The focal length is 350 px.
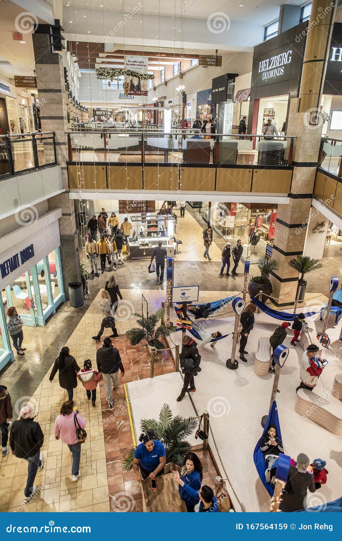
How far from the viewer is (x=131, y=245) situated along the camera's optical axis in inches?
544

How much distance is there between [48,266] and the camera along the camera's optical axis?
945 cm

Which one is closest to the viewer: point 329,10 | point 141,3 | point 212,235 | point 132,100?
point 329,10

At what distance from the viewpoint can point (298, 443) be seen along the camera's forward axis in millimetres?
5375

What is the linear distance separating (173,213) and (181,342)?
10.1 metres

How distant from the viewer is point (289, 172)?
10070 mm

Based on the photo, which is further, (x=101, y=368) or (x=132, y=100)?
(x=132, y=100)

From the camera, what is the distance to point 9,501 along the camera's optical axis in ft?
14.7

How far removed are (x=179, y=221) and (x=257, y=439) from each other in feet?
49.5

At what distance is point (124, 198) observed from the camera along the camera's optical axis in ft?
33.1

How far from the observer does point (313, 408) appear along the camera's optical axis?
19.0 ft

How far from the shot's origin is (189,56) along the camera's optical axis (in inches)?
747

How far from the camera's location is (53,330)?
8766 mm

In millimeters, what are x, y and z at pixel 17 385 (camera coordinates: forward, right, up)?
(6699, -2938, -2207)

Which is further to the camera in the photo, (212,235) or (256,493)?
(212,235)

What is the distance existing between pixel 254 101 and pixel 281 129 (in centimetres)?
195

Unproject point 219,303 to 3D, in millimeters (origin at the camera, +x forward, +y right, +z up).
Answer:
(8719, 1211, -819)

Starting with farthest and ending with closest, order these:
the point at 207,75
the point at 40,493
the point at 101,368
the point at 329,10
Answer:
the point at 207,75
the point at 329,10
the point at 101,368
the point at 40,493

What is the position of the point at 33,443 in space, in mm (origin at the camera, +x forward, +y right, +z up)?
(4316, -1699, -2138)

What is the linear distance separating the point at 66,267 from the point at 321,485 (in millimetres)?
8396

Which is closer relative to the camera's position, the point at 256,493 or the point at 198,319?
the point at 256,493

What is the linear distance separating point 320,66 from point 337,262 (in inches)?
305

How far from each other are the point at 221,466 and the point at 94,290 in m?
7.27
